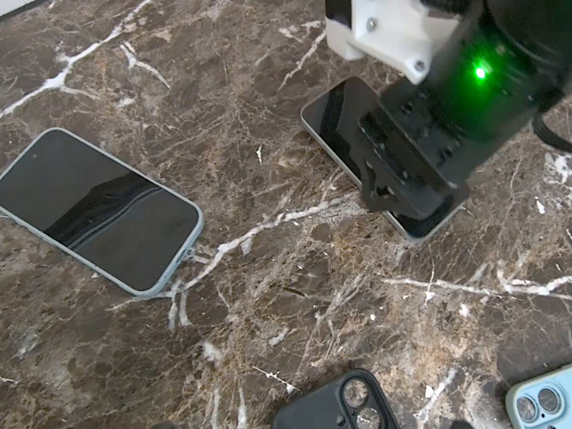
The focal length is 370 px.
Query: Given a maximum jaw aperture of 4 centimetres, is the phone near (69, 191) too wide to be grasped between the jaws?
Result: Yes.
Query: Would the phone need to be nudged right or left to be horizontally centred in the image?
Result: right
